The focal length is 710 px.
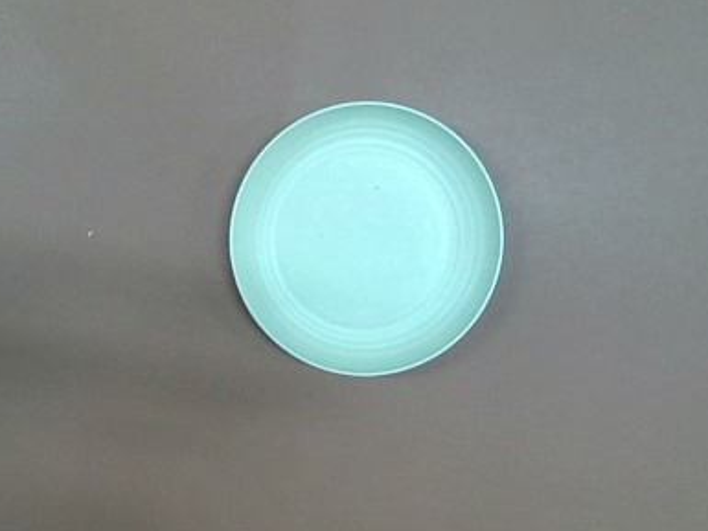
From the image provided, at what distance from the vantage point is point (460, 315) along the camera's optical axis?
1.970 ft

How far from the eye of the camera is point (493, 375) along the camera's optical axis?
0.620 metres

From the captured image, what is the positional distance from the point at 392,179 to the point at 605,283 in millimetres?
203

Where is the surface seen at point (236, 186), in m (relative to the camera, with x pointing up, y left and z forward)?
(0.066, 0.101, 0.609)

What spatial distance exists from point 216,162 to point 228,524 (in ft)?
1.063

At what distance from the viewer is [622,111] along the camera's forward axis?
604 millimetres

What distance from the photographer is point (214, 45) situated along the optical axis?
0.602 meters

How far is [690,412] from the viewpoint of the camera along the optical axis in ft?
2.038

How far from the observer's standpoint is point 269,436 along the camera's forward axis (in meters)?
0.624

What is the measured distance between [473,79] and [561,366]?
255 millimetres

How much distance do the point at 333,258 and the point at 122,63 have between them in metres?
0.242

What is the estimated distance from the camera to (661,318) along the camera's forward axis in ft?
2.020

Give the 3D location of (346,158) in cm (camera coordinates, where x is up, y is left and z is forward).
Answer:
(8.8, 0.7, 60.2)

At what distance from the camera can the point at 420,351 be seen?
60.2cm

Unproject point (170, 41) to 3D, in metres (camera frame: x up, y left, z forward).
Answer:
(0.186, 0.154, 0.601)

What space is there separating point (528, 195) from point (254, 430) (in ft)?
1.026

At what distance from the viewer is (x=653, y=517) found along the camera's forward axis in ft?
2.060

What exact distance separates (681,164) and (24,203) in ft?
1.832
